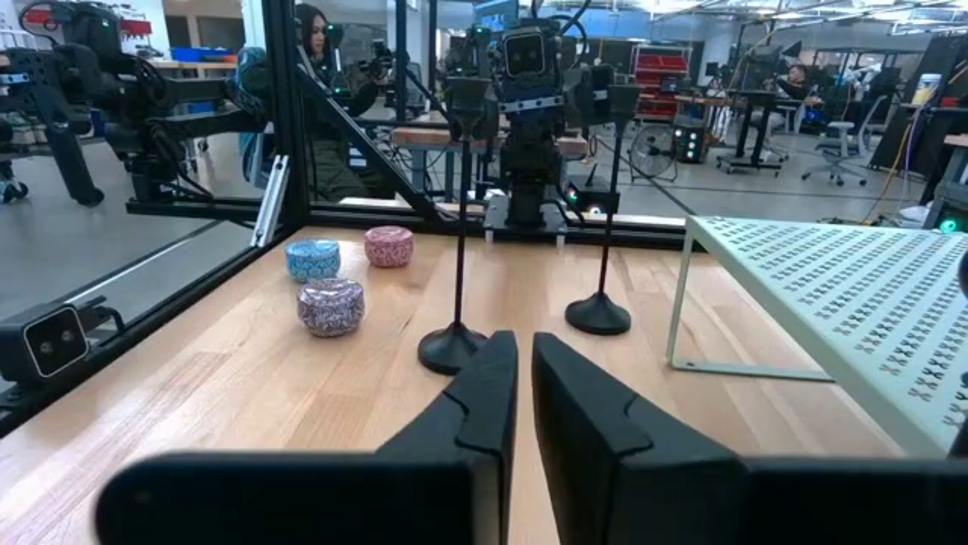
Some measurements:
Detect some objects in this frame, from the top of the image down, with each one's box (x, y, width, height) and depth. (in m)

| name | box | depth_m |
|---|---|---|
| black standing desk | [900, 103, 68, 103] | 3.346 |
| black stand with round base | [566, 121, 65, 215] | 0.507 |
| black stand with round base | [417, 138, 70, 237] | 0.427 |
| light green perforated metal rack | [667, 216, 301, 240] | 0.250 |
| purple speckled round container | [365, 226, 49, 42] | 0.615 |
| blue speckled round container | [286, 239, 54, 43] | 0.559 |
| purple speckled round container | [298, 279, 67, 59] | 0.447 |

